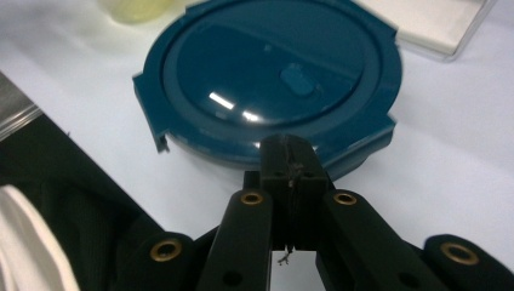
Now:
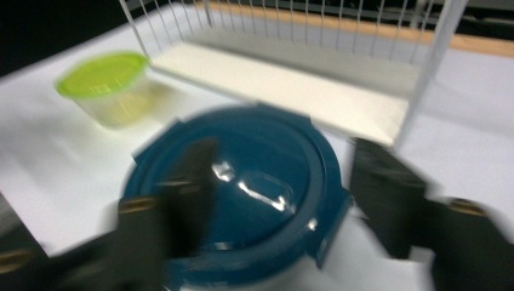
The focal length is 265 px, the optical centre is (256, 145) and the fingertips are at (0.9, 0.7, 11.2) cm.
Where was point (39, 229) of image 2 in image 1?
[59, 114]
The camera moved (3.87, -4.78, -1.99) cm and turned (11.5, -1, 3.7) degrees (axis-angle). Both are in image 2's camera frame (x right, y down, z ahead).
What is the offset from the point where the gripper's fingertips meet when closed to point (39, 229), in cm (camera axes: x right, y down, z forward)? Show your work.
Match in image 1: (59, 114)
Lens distortion: small
Corrected for the turn = (59, 114) rotated by (-11.5, 1, -3.7) degrees = (66, 180)
Shift in y = 180 - 229 = -49 px
Pixels from centre = 180 - 145 = 35 px
Depth = (focal length * move down - pixels from centre * move ahead) / shift = (265 * (-4.78) - 35 * (-1.99)) / (-49) = (-1266.7 - (-69.65)) / (-49) = -1197.05 / (-49) = 24.4 cm
Right of the camera ≈ -20.2 cm
Down from the camera ≈ 7.9 cm
Offset = (right, down, depth) - fingertips = (-20.2, 7.9, 24.4) - (0.9, 0.7, 11.2) = (-21.1, 7.2, 13.2) cm
Would closing now pinch that exact spot? no
